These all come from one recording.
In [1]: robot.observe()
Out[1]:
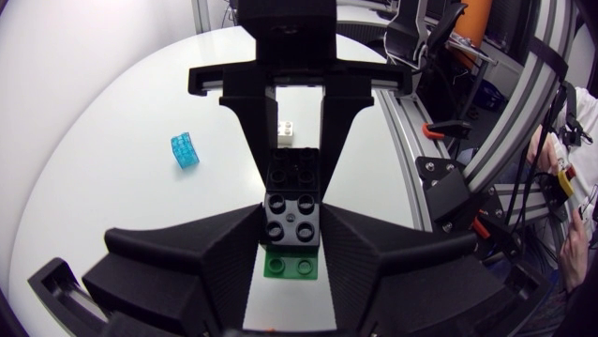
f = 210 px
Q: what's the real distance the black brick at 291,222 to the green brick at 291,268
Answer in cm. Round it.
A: 3
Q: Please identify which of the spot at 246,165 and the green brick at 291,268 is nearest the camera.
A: green brick at 291,268
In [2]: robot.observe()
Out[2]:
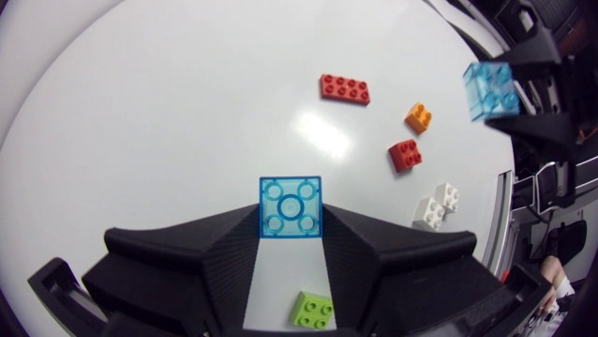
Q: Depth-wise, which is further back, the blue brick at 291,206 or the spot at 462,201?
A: spot at 462,201
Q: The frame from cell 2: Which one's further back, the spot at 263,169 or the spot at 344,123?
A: spot at 344,123
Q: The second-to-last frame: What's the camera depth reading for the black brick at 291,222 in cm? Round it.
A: 11
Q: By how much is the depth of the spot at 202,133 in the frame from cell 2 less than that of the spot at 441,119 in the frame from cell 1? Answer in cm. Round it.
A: 138
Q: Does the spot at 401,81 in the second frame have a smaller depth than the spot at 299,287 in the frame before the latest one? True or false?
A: False.
